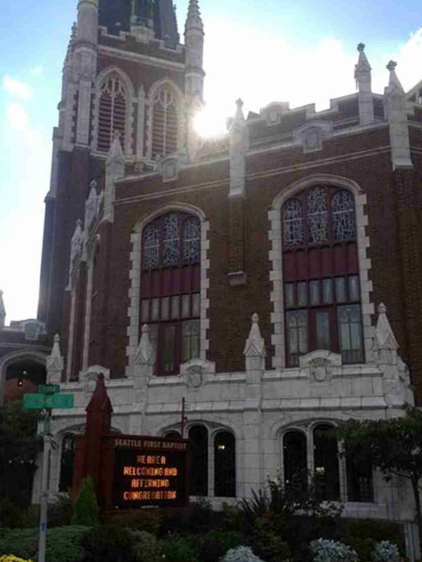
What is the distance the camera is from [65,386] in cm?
2339

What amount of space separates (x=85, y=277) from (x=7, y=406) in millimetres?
7834

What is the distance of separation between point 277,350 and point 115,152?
38.2 ft

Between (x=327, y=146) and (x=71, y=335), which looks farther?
(x=71, y=335)

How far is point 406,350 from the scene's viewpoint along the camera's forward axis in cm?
1922

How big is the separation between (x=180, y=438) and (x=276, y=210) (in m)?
10.4

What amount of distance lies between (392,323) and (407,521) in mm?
9279

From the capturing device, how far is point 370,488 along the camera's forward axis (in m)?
16.6

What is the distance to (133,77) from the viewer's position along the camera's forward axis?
44385 millimetres

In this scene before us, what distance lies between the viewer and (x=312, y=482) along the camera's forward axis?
14.4m

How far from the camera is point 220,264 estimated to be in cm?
2274

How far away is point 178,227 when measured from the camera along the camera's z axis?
24427mm

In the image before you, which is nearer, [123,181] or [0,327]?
[123,181]

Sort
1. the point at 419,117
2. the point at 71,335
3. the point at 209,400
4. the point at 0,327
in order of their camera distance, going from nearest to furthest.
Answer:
the point at 209,400 < the point at 419,117 < the point at 71,335 < the point at 0,327

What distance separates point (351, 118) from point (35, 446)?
18207mm

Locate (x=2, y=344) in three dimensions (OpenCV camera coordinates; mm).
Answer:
(-12214, 3700, 35512)

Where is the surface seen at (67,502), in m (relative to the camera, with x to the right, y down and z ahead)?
(-3.47, 5.37, 14.69)

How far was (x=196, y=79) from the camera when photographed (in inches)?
1840

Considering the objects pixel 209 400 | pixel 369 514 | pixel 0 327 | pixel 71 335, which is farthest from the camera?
pixel 0 327

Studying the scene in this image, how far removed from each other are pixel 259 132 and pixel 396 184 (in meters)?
8.26

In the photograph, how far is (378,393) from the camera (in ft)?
56.5

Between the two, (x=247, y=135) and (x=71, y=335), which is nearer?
(x=247, y=135)

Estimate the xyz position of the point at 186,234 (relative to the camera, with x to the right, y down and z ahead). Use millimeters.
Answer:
(-961, -1852, 24225)
